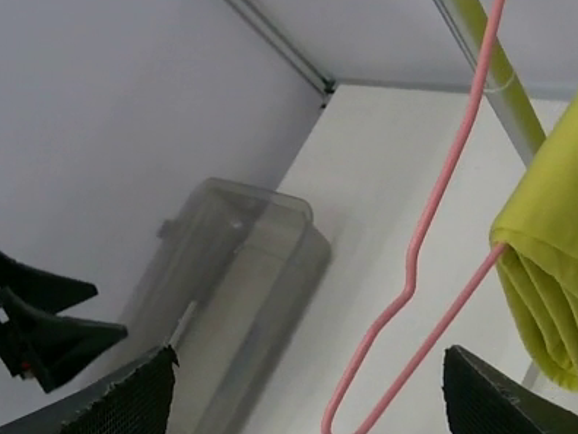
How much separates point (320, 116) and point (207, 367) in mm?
473

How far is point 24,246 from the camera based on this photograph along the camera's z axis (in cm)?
82.1

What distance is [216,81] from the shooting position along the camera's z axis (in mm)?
936

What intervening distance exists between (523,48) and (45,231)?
26.45 inches

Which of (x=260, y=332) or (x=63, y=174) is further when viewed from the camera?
(x=63, y=174)

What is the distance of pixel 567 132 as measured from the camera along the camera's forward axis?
0.279 m

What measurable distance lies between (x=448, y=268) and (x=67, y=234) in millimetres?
549

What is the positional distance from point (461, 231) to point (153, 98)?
19.74 inches

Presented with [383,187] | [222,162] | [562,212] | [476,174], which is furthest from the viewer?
[222,162]

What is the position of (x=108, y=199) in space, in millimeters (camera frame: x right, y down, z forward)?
(-269, -25, 876)

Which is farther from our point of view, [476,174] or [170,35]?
[170,35]

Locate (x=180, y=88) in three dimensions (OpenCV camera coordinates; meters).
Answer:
(-0.165, -0.194, 0.906)

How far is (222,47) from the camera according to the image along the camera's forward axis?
3.054 ft

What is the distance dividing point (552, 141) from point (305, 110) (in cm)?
78.0

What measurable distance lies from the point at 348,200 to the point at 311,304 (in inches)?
6.28

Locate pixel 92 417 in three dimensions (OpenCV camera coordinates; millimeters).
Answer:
(-33, 33, 94)

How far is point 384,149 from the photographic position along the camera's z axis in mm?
818

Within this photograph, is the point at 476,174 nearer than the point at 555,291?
No

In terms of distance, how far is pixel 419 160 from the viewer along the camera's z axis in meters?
0.759

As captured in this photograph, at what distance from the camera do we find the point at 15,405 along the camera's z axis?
862mm

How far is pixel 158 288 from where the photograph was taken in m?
0.902

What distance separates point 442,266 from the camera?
646 millimetres

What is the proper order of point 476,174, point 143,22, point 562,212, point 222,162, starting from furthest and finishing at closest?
point 222,162
point 143,22
point 476,174
point 562,212
